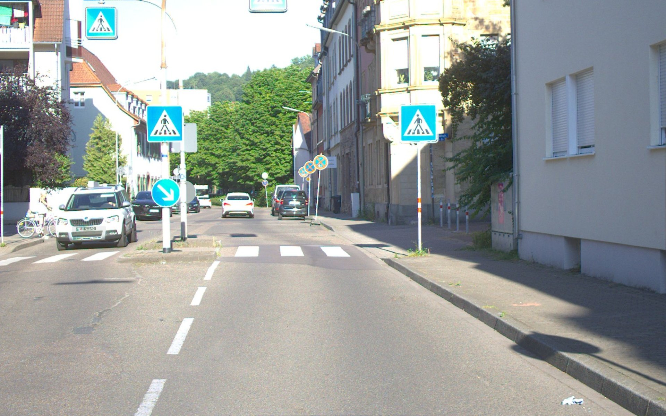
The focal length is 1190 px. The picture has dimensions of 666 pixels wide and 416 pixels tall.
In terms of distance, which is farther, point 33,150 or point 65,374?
point 33,150

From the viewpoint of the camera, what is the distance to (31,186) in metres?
60.8

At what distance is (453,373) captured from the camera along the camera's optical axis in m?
9.77

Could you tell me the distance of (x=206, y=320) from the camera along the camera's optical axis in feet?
44.6

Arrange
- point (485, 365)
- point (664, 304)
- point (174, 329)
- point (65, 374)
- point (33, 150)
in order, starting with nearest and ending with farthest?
point (65, 374)
point (485, 365)
point (174, 329)
point (664, 304)
point (33, 150)

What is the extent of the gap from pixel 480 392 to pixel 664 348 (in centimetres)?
232

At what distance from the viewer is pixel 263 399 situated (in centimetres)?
841

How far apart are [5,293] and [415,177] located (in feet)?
87.2

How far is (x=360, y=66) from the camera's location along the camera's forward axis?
6170 centimetres

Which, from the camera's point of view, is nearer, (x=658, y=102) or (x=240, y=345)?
(x=240, y=345)

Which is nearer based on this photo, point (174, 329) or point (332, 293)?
point (174, 329)

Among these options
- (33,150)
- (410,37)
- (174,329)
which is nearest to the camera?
(174,329)

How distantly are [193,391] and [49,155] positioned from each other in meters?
52.2

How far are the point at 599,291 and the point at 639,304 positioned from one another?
72.0 inches

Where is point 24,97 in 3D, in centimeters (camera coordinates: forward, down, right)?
(5886, -525, -1517)

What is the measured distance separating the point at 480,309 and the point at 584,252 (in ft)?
18.3

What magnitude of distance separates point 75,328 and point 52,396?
15.0 ft

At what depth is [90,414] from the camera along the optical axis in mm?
7875

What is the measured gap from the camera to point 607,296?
50.0 feet

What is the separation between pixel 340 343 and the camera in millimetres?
11639

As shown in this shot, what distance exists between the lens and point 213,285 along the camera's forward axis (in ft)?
60.8

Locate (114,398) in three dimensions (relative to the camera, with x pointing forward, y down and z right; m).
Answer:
(8.39, 1.37, -1.53)

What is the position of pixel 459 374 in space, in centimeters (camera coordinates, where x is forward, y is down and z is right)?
(975, 139, 105)
